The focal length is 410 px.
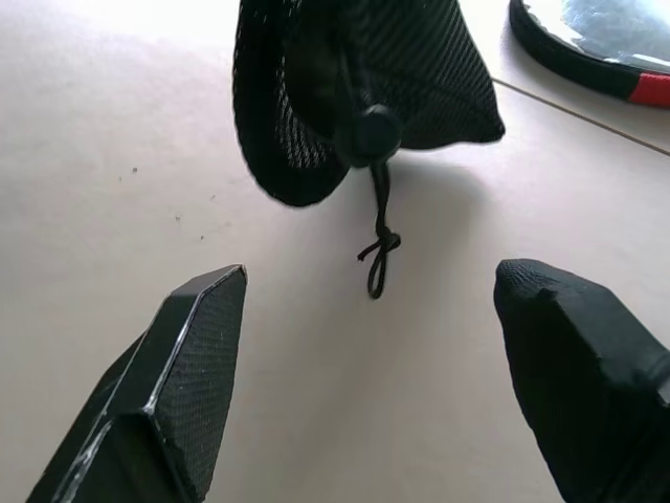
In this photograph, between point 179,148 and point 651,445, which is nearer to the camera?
point 651,445

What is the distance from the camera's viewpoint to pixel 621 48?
9.04 inches

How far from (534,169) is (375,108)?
13.1cm

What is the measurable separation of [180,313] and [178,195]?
0.16 m

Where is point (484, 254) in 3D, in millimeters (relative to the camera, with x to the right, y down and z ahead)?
(66, 1, 176)

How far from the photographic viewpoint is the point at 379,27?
4.41 inches

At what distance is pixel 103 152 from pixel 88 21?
0.528 ft

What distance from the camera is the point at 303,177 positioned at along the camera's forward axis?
145 millimetres

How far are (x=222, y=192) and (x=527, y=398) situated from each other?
0.18 m

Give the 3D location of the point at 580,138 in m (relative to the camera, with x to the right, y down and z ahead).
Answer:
(0.130, -0.058, 0.213)

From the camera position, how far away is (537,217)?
7.32 inches

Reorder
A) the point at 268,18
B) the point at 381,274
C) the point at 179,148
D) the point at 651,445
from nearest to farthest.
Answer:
1. the point at 651,445
2. the point at 268,18
3. the point at 381,274
4. the point at 179,148

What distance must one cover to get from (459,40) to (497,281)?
0.284 feet

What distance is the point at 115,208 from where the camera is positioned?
0.22 m

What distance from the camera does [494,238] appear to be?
0.18 meters

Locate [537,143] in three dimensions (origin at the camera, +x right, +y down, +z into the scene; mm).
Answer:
(107, -56, 213)

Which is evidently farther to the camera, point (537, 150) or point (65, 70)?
point (65, 70)

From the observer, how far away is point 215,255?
19.1 centimetres

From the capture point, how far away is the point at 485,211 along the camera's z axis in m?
0.19

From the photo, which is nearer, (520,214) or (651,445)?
(651,445)

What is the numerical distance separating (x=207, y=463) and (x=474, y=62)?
152mm

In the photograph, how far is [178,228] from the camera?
20.4cm

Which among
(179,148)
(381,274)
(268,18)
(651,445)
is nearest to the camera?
(651,445)
